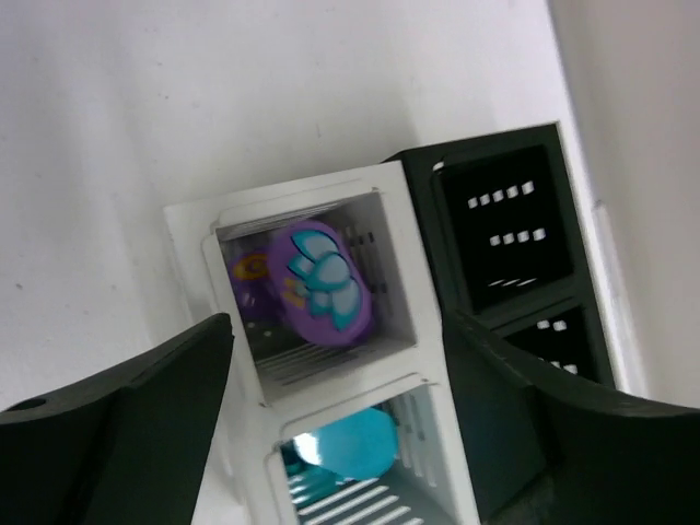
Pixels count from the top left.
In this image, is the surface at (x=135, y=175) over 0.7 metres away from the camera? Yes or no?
no
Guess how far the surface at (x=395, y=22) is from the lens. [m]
Roughly 0.354 metres from the viewpoint.
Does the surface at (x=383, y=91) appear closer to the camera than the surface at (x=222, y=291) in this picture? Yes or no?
no
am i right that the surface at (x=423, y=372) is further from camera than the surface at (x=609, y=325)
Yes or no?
no
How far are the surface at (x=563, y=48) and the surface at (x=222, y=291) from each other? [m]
approx 0.444 metres
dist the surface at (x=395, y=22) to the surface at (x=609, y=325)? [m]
Somewhere around 0.356 metres.
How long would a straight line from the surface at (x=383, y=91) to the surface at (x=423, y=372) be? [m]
Close to 0.239 metres.
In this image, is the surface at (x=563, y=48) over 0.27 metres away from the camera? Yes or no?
yes
